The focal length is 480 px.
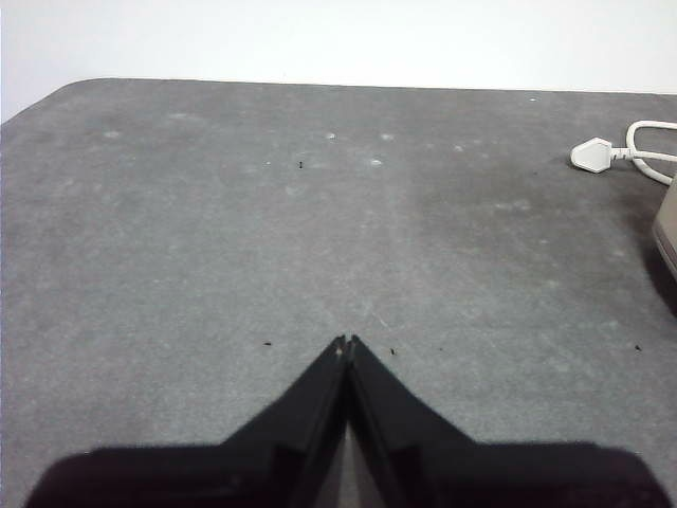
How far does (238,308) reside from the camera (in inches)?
11.58

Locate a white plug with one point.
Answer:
[592,155]

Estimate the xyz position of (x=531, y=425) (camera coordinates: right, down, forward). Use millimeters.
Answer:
(90, 84, 235)

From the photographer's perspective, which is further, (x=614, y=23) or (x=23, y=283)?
(x=614, y=23)

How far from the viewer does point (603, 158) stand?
1.551 ft

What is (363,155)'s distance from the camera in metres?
0.489

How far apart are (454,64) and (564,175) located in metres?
0.294

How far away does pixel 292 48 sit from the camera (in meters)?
0.659

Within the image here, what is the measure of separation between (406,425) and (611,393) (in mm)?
217

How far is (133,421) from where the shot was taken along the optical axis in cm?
22.8

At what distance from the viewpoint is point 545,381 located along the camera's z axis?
25.8 cm

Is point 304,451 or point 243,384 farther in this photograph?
point 243,384

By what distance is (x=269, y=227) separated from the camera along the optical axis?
14.55 inches

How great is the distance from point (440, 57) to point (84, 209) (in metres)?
0.510

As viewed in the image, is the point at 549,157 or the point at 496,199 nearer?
the point at 496,199

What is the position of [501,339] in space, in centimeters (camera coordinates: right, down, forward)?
(9.1, 5.0, 28.2)

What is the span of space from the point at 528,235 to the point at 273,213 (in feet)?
0.661

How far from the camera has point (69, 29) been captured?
0.637m
